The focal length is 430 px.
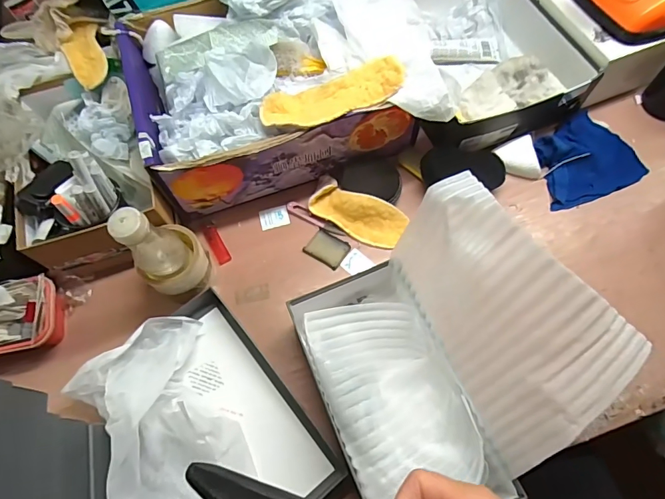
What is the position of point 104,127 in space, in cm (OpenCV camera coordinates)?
(-34.8, -18.7, 66.1)

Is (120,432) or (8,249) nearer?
(120,432)

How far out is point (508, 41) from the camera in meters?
0.802

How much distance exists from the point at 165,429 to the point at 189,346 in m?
0.106

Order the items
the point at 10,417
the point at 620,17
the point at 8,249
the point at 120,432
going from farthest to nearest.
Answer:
the point at 620,17 > the point at 8,249 > the point at 120,432 > the point at 10,417

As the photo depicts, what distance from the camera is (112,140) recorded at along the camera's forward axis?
0.651m

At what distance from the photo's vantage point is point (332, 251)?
65.9 cm

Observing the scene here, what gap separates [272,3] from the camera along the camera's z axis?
2.021 feet

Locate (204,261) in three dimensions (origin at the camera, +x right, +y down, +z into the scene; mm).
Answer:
(-179, 16, 605)

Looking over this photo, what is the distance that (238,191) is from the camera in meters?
0.663

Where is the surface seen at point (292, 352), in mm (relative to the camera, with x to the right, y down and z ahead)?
(-55, 141, 588)

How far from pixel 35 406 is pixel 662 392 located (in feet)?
2.343

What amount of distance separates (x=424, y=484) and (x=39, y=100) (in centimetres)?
84.1

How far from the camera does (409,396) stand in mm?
549

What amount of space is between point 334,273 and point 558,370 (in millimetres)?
332

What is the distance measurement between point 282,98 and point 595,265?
52.0 cm

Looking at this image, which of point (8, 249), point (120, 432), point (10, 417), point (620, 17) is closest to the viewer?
point (10, 417)

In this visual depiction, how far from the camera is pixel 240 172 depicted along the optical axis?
62.0 cm

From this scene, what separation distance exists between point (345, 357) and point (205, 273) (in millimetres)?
234

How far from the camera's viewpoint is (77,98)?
0.692 m

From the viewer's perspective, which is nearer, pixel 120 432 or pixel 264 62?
pixel 120 432

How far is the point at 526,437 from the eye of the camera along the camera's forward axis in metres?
0.425

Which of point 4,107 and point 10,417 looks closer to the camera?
point 10,417
